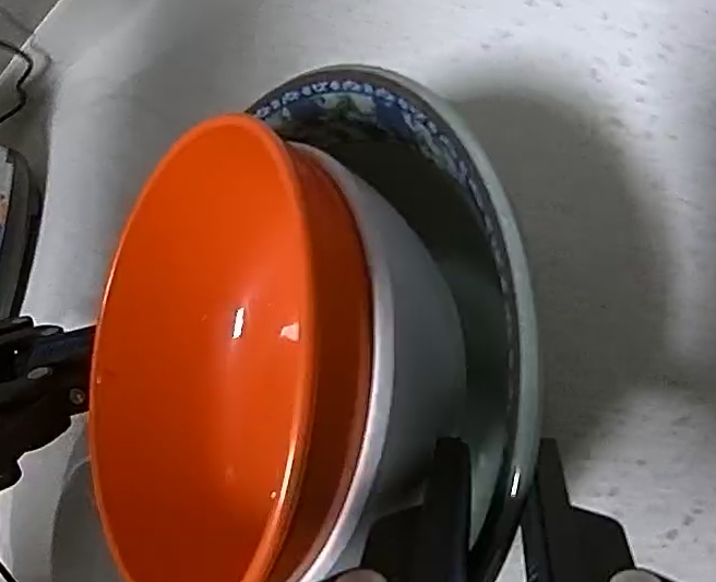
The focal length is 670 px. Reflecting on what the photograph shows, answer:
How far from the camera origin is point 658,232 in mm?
172

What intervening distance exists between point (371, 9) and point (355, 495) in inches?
9.57

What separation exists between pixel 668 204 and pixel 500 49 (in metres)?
0.09

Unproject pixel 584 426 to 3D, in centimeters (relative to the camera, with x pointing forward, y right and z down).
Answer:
(17.5, 6.2, 3.8)

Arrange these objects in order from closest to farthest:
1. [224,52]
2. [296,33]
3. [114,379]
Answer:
[114,379] → [296,33] → [224,52]

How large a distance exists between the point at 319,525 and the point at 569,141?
0.14 m

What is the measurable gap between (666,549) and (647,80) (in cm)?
13.8

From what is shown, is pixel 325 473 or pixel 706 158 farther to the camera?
pixel 706 158

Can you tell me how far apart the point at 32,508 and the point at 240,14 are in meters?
0.40

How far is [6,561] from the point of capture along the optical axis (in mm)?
514

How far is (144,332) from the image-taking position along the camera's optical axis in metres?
0.19

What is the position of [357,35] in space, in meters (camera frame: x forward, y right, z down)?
(0.295, -0.003, -0.118)

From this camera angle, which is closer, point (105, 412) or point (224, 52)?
point (105, 412)

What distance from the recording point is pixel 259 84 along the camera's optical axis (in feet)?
1.14

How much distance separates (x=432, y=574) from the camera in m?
0.08

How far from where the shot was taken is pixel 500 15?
23.4 centimetres

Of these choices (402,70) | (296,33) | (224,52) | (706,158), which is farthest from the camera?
(224,52)

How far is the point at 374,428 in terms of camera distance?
0.12m

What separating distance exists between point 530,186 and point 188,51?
312mm

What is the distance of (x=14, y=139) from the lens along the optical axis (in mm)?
771

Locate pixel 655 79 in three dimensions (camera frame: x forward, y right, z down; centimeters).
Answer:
(18.2, 8.9, -6.6)

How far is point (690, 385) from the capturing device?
15.6cm

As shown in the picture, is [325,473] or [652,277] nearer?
[325,473]
